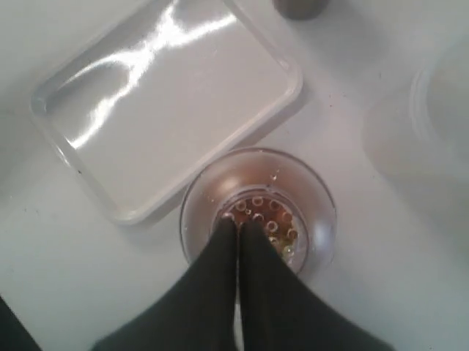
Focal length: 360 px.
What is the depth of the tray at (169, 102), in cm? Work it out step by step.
True size: about 23.1 cm
Edges: (76, 170), (256, 28)
Size in pixels = sqrt((256 - 76)^2 + (170 - 28)^2) = 229 px
Distance from the camera = focal length * true size / size in pixels = 360 * 23.1 / 229 = 36.3 cm
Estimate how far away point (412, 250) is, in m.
0.340
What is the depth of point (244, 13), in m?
0.370
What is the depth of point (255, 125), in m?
0.355
